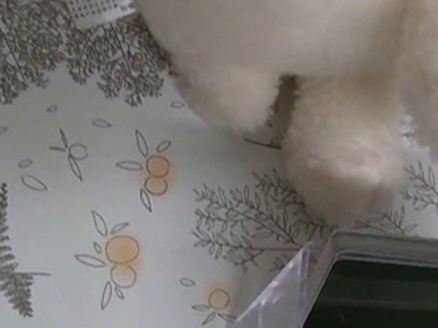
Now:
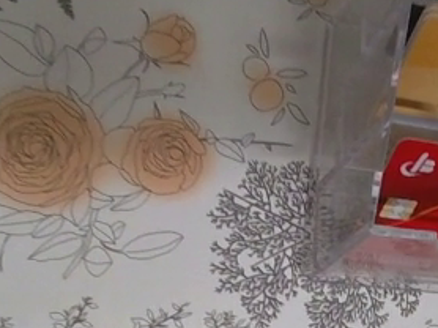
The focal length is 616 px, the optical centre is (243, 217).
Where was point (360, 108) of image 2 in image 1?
out of view
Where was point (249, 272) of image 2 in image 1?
out of view
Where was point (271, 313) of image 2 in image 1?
out of view
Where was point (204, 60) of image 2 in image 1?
out of view
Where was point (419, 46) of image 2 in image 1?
out of view
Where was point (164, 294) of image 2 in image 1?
out of view
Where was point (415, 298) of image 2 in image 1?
out of view
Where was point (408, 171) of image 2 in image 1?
out of view
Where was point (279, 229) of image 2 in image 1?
out of view
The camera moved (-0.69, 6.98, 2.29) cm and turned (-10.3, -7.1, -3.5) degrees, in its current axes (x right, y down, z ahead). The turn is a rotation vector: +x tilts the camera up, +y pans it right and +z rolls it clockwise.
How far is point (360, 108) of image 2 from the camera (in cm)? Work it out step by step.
Match in image 1: out of view, so can't triangulate
Estimated depth ~ 19.6 cm
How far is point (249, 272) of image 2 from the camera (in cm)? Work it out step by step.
Match in image 1: out of view, so can't triangulate
Estimated depth ~ 21.7 cm
